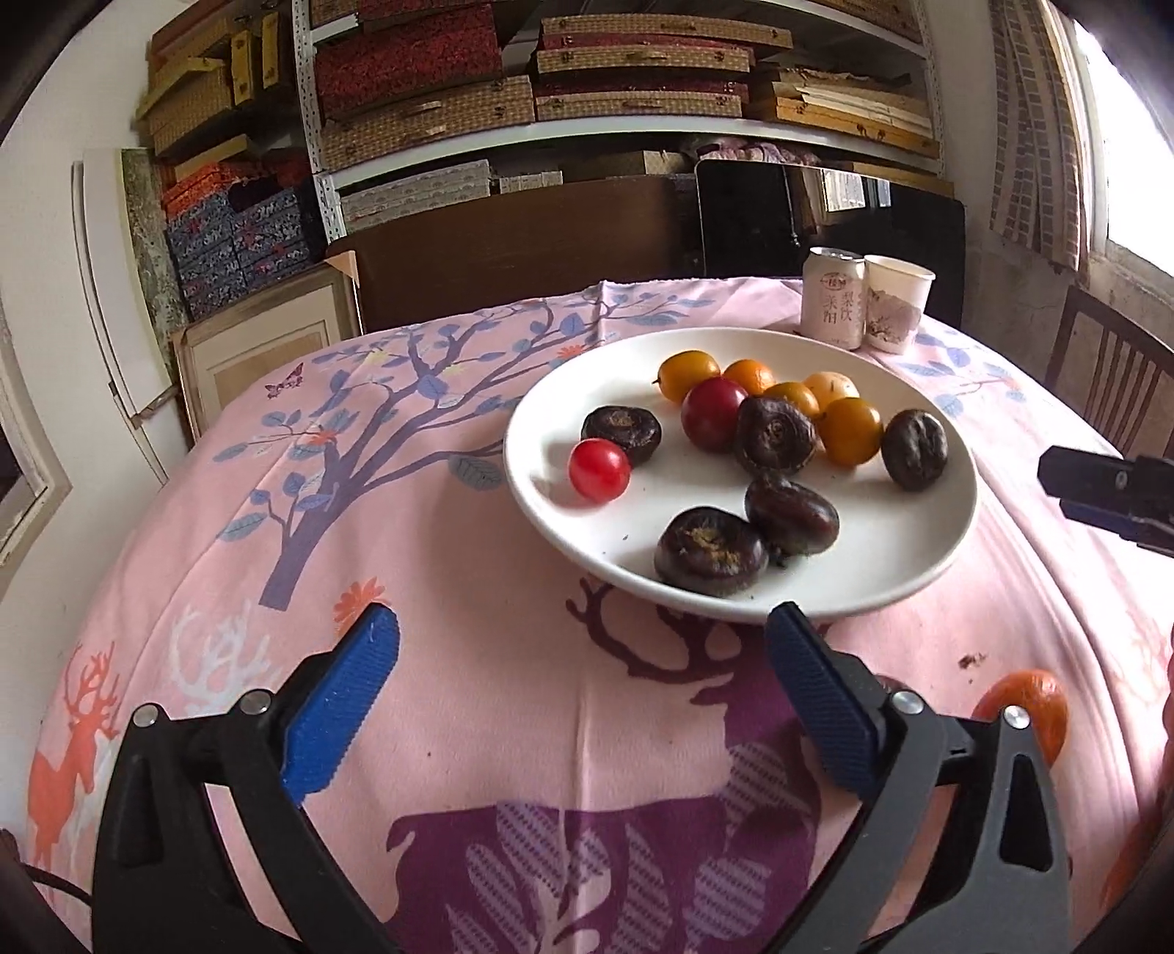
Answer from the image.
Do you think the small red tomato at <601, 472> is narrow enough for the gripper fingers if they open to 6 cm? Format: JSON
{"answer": true}
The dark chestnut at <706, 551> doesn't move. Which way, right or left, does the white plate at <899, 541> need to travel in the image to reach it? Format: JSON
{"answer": "left"}
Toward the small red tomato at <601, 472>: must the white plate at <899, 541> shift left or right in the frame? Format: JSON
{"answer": "left"}
